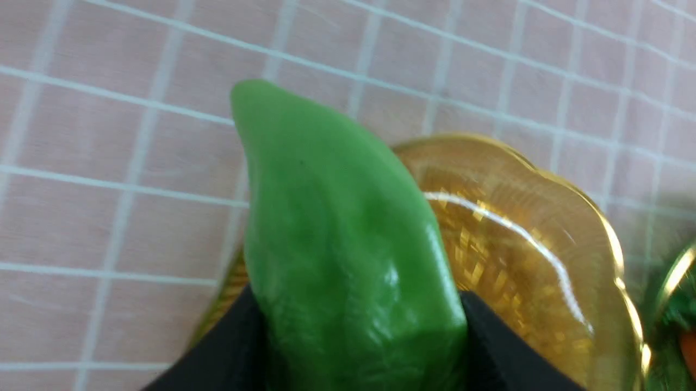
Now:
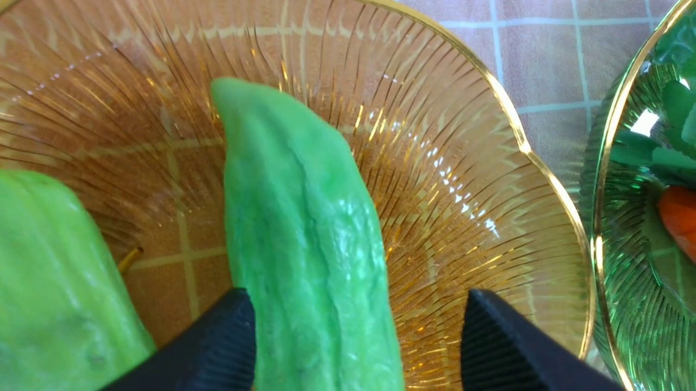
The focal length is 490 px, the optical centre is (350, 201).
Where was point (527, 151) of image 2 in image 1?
[617, 284]
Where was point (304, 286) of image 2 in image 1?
hidden
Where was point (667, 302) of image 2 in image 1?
out of view
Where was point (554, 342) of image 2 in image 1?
on the gripper
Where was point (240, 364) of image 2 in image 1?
on the gripper
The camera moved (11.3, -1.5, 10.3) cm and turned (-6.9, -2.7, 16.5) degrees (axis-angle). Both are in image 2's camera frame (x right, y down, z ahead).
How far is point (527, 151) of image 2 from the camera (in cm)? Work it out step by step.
In image 1: (617, 284)
Lens distortion: small
With the camera's turn undone = (617, 284) rotated by (6.9, 2.7, -16.5) degrees = (651, 142)
Disparity in x = 651 - 527 = 124 px
Pixels from centre = 651 - 350 = 301 px
Depth = (focal length * move right - pixels from centre * move ahead) / disparity = (490 * 11.3 - 301 * 10.3) / 124 = (5537 - 3100.3) / 124 = 2436.7 / 124 = 19.7 cm
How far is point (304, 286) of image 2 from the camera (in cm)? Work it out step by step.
In image 1: hidden, so can't triangulate
Depth: about 13.7 cm
